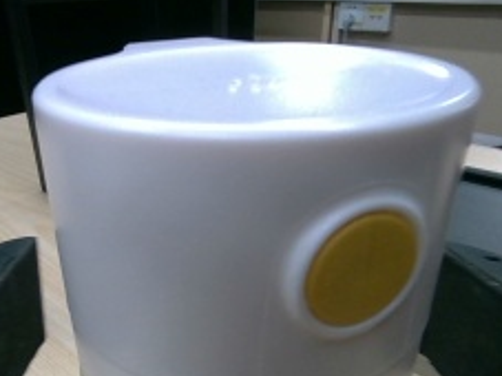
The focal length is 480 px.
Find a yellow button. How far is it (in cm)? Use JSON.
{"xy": [363, 264], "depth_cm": 5.0}
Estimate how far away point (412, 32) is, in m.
1.44
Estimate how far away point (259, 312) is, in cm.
5.0
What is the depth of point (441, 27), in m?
1.38
